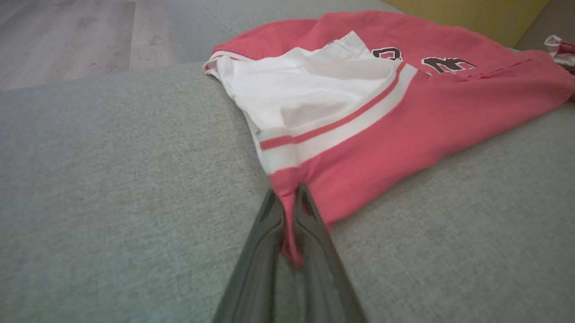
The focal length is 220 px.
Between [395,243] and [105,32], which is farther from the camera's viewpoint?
[105,32]

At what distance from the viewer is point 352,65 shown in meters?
0.160

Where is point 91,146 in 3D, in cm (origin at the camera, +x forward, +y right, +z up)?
(11.6, -10.7, 1.3)

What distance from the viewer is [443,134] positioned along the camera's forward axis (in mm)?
129

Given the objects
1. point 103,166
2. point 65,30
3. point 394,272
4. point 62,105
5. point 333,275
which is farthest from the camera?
point 65,30

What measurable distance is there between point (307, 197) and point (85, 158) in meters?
0.116

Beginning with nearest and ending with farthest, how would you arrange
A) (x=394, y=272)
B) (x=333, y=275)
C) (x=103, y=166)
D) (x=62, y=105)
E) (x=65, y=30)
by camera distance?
1. (x=333, y=275)
2. (x=394, y=272)
3. (x=103, y=166)
4. (x=62, y=105)
5. (x=65, y=30)

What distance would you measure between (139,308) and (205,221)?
0.036 metres

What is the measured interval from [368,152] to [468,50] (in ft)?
0.856

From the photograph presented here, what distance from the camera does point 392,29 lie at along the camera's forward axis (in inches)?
10.00

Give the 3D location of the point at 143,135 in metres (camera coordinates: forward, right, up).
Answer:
(0.124, -0.082, 0.021)

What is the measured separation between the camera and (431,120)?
13.6 cm

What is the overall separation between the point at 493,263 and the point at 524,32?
0.886m

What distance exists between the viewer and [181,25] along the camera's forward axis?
24.27 inches

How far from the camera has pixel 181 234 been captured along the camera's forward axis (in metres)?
0.087

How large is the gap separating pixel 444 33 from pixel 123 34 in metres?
1.463

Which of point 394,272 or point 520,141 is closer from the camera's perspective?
point 394,272

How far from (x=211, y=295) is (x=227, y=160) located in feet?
0.207

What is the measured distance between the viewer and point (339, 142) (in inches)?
4.62

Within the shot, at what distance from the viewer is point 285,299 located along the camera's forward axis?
75mm

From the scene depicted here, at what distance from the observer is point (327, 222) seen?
9.4cm

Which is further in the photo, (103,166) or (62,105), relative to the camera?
(62,105)

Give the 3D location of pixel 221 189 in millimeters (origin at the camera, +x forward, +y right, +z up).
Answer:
(102, -30, -9)
